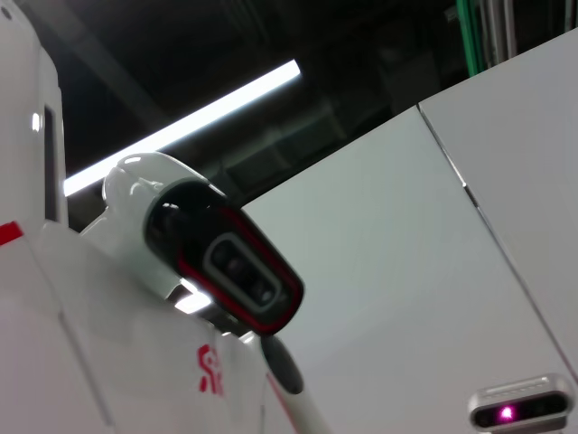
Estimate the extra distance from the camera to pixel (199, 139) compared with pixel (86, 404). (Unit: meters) 2.88 metres
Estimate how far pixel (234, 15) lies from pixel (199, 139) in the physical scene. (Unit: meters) 0.73 metres
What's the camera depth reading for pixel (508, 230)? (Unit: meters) 0.86 metres
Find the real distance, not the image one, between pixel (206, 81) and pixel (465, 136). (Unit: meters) 2.15 metres
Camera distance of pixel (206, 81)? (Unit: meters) 2.88 metres
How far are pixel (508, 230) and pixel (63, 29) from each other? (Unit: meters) 2.27 metres
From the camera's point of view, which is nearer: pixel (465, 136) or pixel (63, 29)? Pixel (465, 136)
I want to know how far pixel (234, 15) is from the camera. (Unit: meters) 2.68 metres
